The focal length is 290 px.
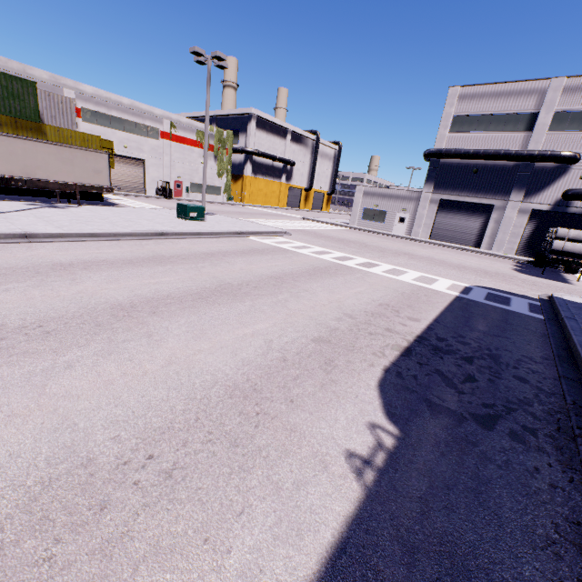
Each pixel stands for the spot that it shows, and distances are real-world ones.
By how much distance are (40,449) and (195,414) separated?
1511 mm

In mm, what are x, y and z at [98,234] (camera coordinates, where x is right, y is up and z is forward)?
(-7895, 2333, 11945)

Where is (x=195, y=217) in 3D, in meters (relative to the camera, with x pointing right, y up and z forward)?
(-6.44, 4.96, 19.72)

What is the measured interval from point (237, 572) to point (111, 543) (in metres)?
1.01

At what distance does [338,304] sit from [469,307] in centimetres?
492

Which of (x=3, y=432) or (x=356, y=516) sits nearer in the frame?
(x=356, y=516)

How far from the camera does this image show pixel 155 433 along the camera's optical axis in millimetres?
3295

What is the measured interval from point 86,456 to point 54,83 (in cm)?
4179

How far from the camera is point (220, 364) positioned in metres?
4.75

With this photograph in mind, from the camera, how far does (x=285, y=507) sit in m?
2.71

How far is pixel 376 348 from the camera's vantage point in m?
6.04

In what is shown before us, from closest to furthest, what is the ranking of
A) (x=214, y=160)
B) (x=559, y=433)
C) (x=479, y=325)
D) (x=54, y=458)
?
(x=54, y=458) < (x=559, y=433) < (x=479, y=325) < (x=214, y=160)

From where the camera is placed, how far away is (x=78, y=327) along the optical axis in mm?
5215

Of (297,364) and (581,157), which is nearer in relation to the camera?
(297,364)

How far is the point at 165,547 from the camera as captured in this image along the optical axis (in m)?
2.29

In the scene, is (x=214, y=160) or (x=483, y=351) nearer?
(x=483, y=351)

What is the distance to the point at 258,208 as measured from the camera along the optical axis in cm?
4972

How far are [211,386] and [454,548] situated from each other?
3.19m

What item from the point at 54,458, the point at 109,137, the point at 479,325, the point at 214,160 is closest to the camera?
the point at 54,458

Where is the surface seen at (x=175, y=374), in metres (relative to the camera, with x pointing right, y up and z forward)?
(-1.73, -1.24, 4.34)

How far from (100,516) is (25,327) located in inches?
161

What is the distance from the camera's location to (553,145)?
2541 centimetres

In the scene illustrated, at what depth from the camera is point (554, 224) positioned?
26.4 metres
